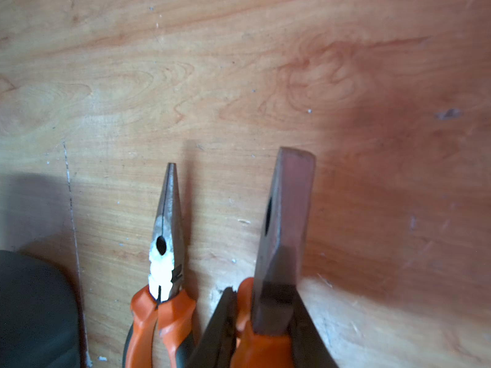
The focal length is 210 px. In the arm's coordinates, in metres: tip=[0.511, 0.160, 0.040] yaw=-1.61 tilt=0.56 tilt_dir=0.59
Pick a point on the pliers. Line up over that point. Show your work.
Pliers: pixel (162, 303)
Going straight down, the gripper lands at: (273, 278)
Gap right in the picture: about -0.061 m
Gap up in the picture: about -0.016 m
Picture right, in the arm's axes = (cos(yaw), sin(yaw)) = (cos(-1.61), sin(-1.61)) = (-0.039, -0.999)
Picture up, in the arm's axes = (-sin(yaw), cos(yaw)) = (0.999, -0.039)
Move = gap right * picture right + gap up * picture up = -0.061 * (-0.039, -0.999) + (-0.016) * (0.999, -0.039) = (-0.014, 0.062) m
Target = tip + move = (0.511, 0.160) + (-0.014, 0.062) = (0.497, 0.222) m
Length of the move = sqrt((-0.014)^2 + 0.062^2) = 0.064 m
Lined up before the move (within 0.02 m)? 0.064 >= 0.02, so no
